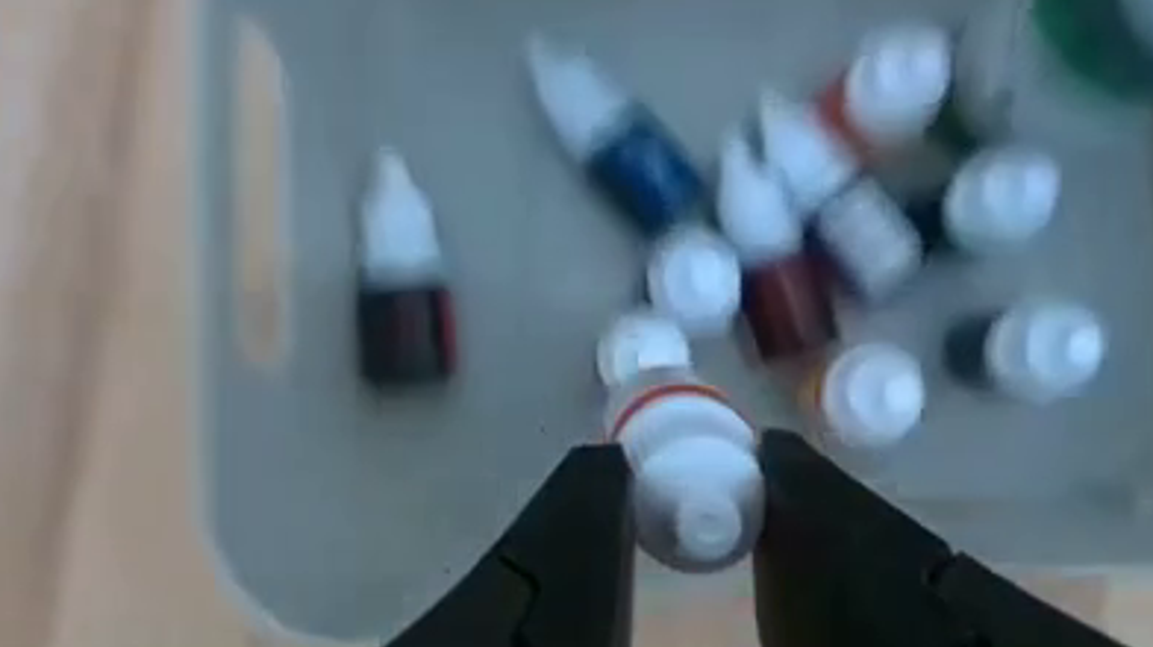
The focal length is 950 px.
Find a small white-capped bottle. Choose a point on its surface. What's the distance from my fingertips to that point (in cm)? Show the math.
Where the fingertips would meet: pixel (690, 468), depth: about 10.9 cm
Small white-capped bottle: pixel (1025, 351), depth: about 19.5 cm
Forward = object depth - fingertip depth = 19.5 - 10.9 = 8.6 cm
Right of the fingertips: about 7.7 cm
Down from the fingertips: about -0.9 cm
Total distance = sqrt(forward^2 + right^2 + down^2) = sqrt(8.6^2 + 7.7^2 + (-0.9)^2) = 11.6 cm
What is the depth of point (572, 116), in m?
0.217
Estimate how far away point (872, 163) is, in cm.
21.0
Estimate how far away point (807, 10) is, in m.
0.224
